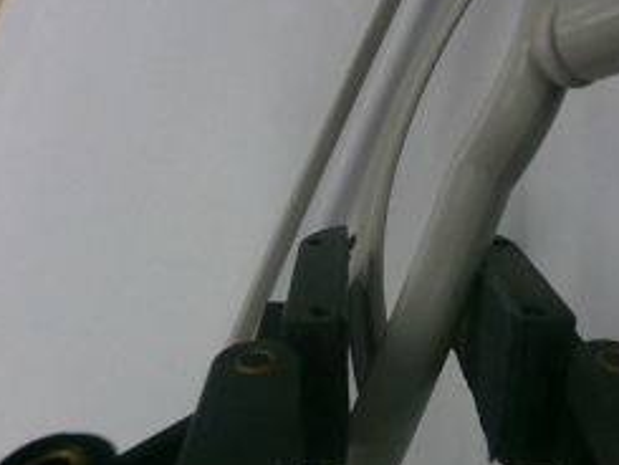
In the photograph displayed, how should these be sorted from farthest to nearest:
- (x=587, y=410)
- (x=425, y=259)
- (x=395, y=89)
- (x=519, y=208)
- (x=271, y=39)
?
1. (x=271, y=39)
2. (x=395, y=89)
3. (x=519, y=208)
4. (x=425, y=259)
5. (x=587, y=410)

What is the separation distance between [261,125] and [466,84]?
85mm

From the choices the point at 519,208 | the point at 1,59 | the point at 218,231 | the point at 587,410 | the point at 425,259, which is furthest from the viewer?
the point at 1,59

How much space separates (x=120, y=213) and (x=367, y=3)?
141 millimetres

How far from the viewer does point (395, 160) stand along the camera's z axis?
0.173 metres

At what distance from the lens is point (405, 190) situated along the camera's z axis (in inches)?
6.99

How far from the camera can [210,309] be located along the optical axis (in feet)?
0.671

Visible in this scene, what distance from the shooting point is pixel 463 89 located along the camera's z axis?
0.590 feet

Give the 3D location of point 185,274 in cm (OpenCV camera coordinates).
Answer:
(-4.7, 1.6, 21.8)

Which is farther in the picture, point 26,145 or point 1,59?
point 1,59

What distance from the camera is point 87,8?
0.347m

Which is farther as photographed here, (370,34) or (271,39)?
(271,39)

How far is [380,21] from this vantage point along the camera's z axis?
20.9 cm

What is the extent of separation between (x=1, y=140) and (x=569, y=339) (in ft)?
1.168

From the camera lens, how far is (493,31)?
0.595 feet

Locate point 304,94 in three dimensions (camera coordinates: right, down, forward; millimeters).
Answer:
(-1, -55, 220)

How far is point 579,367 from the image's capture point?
0.068m

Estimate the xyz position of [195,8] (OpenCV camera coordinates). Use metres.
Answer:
(-0.057, -0.113, 0.284)

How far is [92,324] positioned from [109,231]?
0.043 m

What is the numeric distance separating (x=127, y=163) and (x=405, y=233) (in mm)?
152

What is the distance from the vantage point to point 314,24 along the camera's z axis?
0.762 ft

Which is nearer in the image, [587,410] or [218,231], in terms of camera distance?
[587,410]

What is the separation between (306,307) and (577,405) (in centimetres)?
3.8
